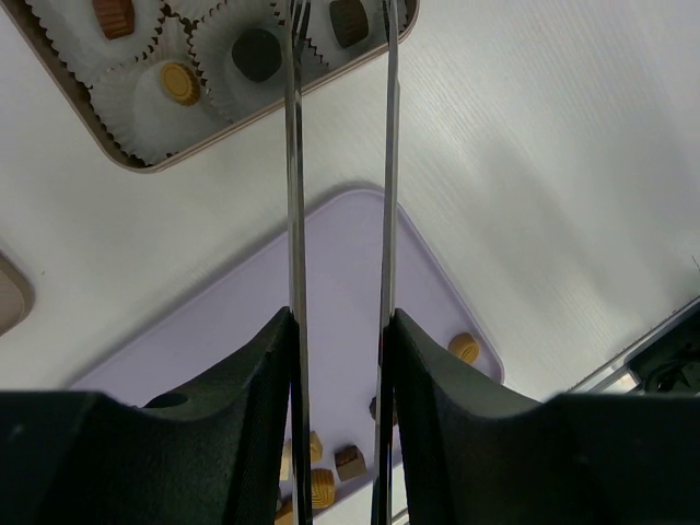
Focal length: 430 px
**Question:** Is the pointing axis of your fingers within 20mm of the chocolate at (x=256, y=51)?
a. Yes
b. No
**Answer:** b.

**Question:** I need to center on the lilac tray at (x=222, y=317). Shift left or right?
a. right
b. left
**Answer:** b.

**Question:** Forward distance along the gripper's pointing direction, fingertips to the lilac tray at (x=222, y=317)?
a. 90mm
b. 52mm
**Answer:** a.

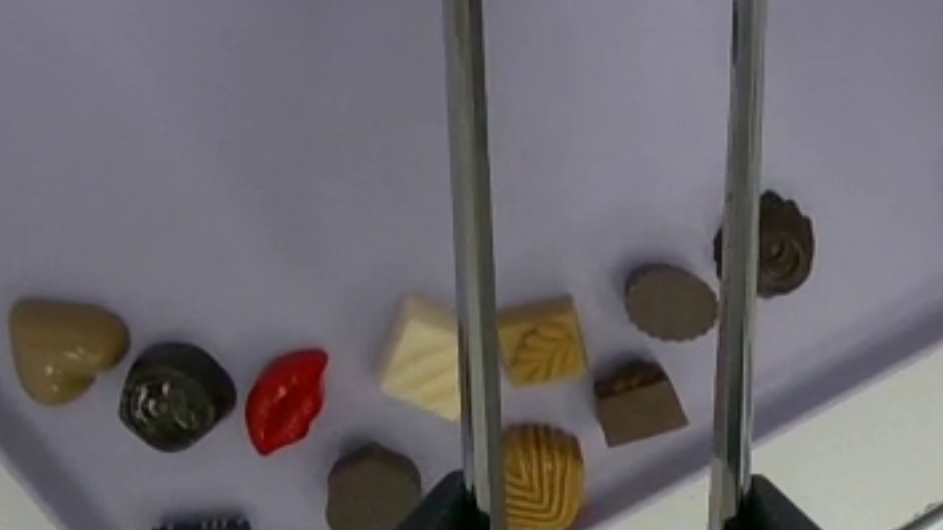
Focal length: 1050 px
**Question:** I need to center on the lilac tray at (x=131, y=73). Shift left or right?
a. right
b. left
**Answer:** b.

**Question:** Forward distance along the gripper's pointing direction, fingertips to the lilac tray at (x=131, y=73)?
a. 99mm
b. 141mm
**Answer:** b.

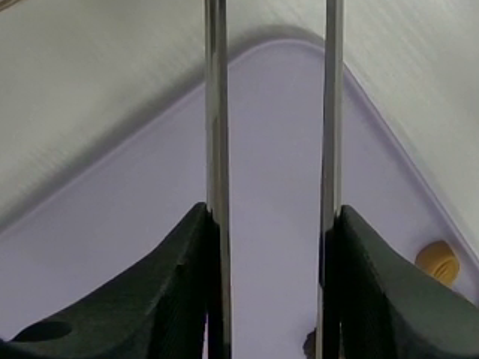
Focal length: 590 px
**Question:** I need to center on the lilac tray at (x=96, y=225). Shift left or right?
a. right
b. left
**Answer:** b.

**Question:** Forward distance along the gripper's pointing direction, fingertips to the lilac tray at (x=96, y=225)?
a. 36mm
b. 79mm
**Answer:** b.

